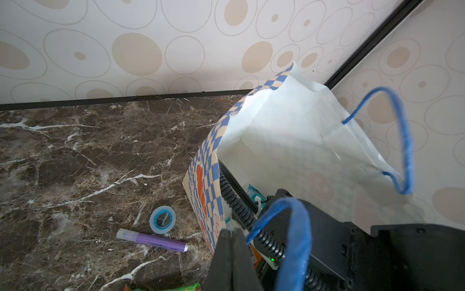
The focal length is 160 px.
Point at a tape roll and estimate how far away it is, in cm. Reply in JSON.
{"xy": [153, 221], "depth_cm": 32.0}
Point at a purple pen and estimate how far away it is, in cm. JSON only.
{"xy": [156, 244], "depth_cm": 31.0}
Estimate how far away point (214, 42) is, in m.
0.423
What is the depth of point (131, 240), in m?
0.305
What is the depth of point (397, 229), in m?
0.130
